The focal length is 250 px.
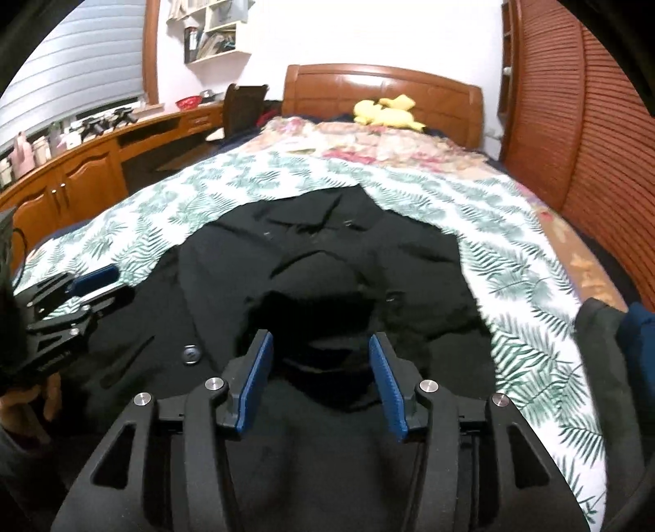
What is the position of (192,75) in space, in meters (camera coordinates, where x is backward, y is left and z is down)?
(-1.466, 1.113, -1.714)

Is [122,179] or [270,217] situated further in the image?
[122,179]

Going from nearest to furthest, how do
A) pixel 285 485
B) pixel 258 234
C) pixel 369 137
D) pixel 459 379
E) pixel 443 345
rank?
pixel 285 485 < pixel 459 379 < pixel 443 345 < pixel 258 234 < pixel 369 137

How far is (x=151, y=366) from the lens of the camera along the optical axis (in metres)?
0.197

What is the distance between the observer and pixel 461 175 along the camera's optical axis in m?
0.792

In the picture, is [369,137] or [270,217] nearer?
[270,217]

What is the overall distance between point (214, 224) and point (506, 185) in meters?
0.845

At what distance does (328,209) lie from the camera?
1.513 ft

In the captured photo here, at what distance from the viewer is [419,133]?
1.257 metres

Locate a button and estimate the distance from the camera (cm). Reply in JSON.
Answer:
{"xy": [190, 353], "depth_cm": 21.9}

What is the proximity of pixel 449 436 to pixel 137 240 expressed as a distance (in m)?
0.541

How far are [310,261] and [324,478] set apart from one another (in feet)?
0.536

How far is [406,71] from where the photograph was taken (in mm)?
1273

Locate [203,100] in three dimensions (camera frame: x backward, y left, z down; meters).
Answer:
(-1.569, 0.978, -1.427)

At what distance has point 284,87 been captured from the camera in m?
1.523

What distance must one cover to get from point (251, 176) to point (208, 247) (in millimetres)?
392

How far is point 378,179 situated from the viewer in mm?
678

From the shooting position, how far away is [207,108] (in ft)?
4.586
